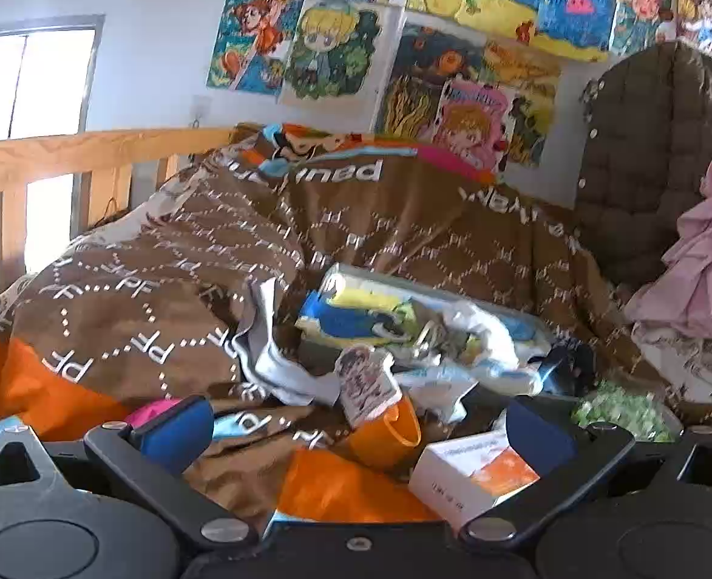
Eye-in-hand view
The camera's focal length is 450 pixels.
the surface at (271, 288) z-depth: 0.42 m.
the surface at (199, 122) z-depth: 1.36 m.
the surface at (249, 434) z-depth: 0.33 m.
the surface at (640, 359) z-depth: 0.61 m.
